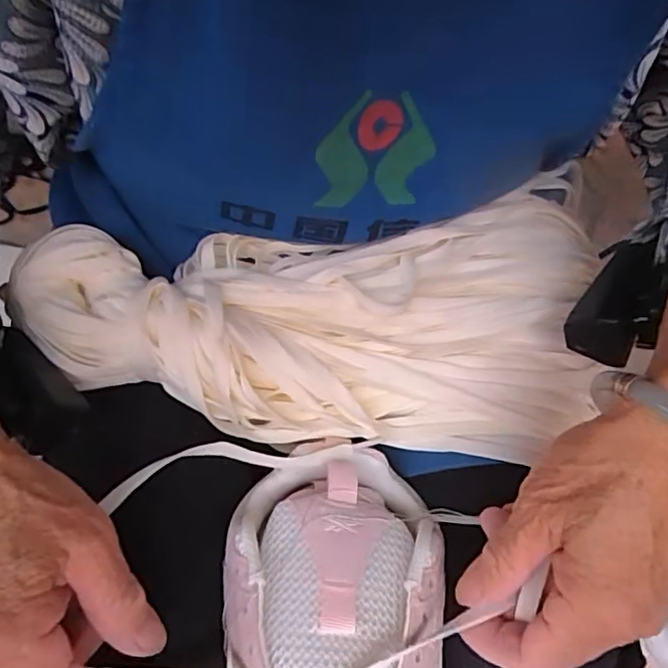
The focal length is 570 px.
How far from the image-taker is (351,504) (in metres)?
0.29

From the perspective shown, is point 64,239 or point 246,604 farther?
point 64,239

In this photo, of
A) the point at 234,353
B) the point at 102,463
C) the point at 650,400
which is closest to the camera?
the point at 650,400

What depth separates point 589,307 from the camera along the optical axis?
0.30m

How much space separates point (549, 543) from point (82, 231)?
287 millimetres

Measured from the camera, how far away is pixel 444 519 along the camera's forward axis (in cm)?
30.4

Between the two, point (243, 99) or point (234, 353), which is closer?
point (243, 99)

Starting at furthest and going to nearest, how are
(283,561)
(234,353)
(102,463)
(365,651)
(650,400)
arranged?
(102,463) > (234,353) > (283,561) > (365,651) > (650,400)

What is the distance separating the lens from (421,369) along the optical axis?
1.065ft

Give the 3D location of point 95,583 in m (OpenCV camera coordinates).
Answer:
(-0.095, 0.099, 0.227)

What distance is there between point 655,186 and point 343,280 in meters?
0.21

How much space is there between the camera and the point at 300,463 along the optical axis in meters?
0.32

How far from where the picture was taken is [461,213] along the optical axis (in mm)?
339

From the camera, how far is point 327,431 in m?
0.34

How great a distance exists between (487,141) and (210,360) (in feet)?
0.61

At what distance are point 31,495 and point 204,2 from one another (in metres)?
0.20

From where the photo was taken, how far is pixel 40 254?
1.043 ft

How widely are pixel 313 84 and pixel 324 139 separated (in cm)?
2.7

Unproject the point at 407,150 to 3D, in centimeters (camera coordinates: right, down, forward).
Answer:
(3.9, -9.6, 29.4)

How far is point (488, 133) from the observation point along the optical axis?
294 millimetres

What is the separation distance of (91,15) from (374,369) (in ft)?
0.71

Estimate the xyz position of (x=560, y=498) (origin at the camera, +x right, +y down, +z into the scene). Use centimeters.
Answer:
(8.8, 6.4, 22.2)

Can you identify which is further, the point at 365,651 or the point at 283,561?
the point at 283,561
